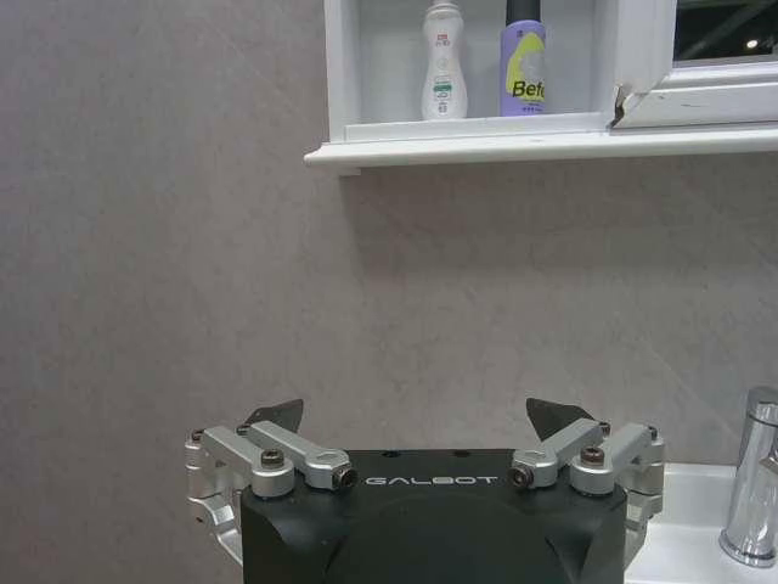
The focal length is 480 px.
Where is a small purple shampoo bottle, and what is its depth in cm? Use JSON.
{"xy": [523, 54], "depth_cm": 47.8}
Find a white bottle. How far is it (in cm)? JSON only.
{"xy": [444, 100], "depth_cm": 50.7}
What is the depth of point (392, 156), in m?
0.465
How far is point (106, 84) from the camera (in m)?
0.626
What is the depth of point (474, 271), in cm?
59.5
